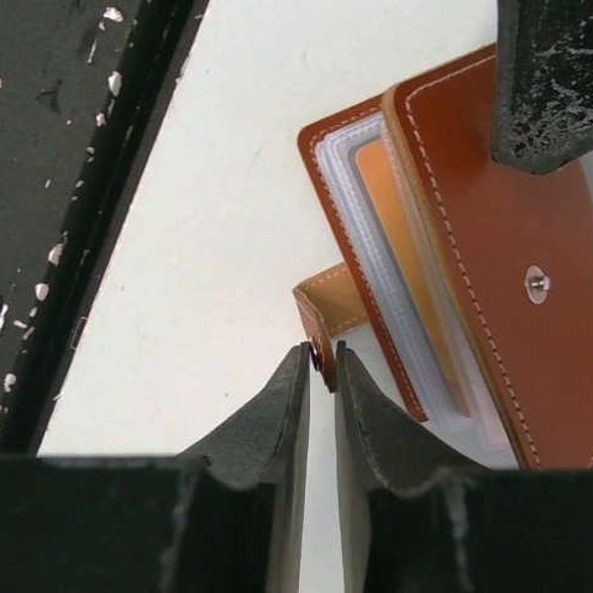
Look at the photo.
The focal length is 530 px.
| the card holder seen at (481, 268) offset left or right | 1.3 in to the right |
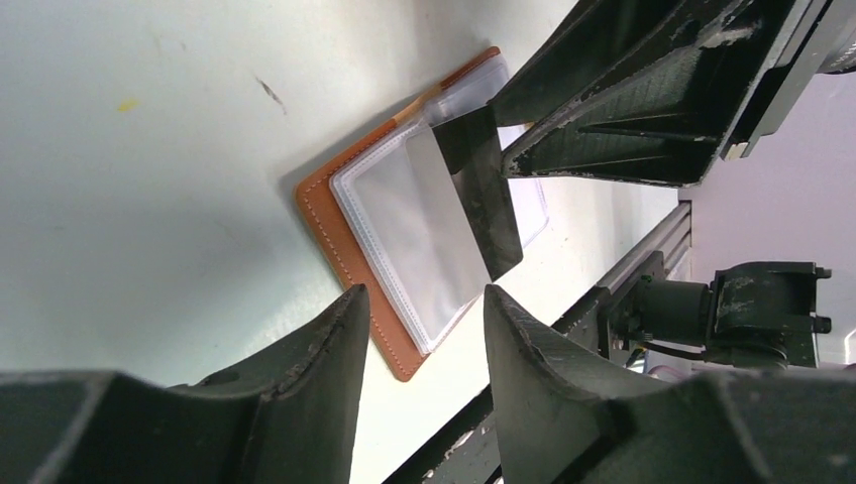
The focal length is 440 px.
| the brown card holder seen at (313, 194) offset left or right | 1.6 in to the left |
